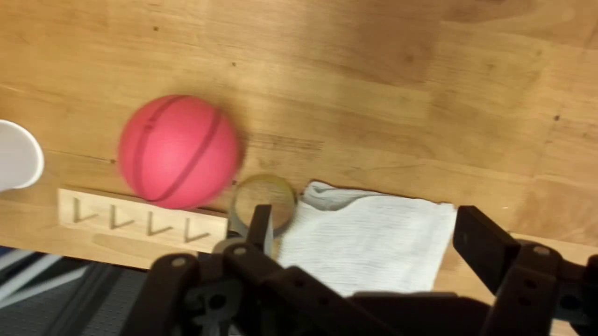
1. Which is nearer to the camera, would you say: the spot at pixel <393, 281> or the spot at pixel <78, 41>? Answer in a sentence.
Of the two, the spot at pixel <393, 281> and the spot at pixel <78, 41>, the one nearest the camera is the spot at pixel <78, 41>.
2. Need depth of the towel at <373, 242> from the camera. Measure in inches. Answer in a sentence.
The towel at <373, 242> sits 17.6 inches from the camera.
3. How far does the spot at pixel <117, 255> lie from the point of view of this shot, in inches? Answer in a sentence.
The range from the camera to the spot at pixel <117, 255> is 18.3 inches.
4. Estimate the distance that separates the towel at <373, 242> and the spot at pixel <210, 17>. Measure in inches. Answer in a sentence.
The estimated distance from the spot at pixel <210, 17> to the towel at <373, 242> is 13.1 inches.
